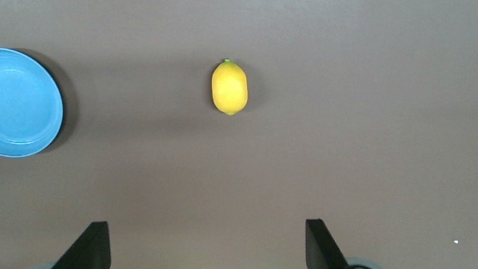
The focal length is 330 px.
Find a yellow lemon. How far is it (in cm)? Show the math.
Pixel: (229, 80)
Endpoints: (229, 60), (229, 114)
Size in the image = 114 − 60 = 54 px
True size ≈ 8.9 cm
Depth = focal length × true size ÷ size in the image = 330 × 8.9 ÷ 54 = 54.4 cm
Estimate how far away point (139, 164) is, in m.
0.630
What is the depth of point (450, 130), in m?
0.605
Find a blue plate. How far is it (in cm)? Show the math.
Pixel: (7, 99)
Endpoints: (7, 49), (7, 156)
Size in the image = 156 − 49 = 107 px
True size ≈ 19.5 cm
Depth = focal length × true size ÷ size in the image = 330 × 19.5 ÷ 107 = 60.1 cm
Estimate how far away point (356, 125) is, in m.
0.605
